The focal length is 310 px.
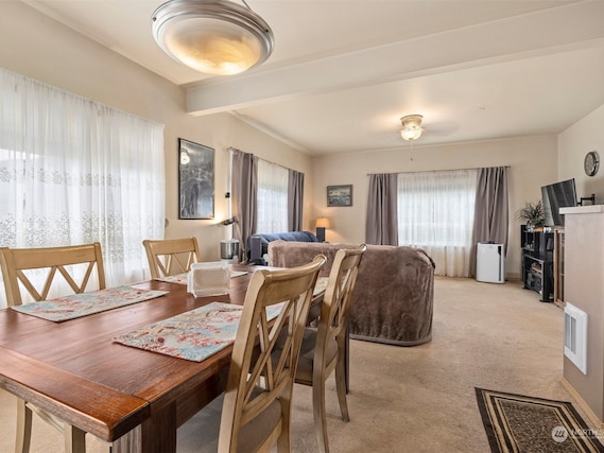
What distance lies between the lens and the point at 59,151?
2.33m

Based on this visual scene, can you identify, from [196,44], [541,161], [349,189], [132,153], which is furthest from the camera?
[349,189]

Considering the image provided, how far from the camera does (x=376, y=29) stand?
8.26ft

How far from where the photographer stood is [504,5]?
2252 mm

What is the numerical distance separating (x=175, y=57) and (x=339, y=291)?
1.31 meters

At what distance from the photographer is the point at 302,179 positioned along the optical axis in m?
6.62

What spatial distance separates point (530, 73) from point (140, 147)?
13.3 feet

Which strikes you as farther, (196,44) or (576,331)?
(576,331)

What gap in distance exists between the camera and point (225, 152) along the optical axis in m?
4.36

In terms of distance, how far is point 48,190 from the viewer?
88.4 inches

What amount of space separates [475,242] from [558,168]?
5.99ft

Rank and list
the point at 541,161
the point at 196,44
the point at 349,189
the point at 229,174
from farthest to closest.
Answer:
the point at 349,189 → the point at 541,161 → the point at 229,174 → the point at 196,44

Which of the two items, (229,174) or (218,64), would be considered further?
(229,174)

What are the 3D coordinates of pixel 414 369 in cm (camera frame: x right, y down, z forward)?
(83, 107, 234)

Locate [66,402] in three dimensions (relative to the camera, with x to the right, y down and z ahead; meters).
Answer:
(-0.47, 0.35, 0.60)

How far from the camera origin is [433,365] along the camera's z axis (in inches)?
94.8

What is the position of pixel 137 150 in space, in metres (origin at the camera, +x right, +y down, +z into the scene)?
(-1.64, -0.76, 3.00)

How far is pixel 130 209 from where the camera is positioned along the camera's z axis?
2.91 meters

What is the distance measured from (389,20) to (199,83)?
7.11ft

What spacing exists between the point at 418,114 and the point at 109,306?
4498mm

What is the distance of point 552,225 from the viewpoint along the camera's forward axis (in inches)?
191

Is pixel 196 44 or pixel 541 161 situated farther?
pixel 541 161

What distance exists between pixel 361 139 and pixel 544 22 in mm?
3679
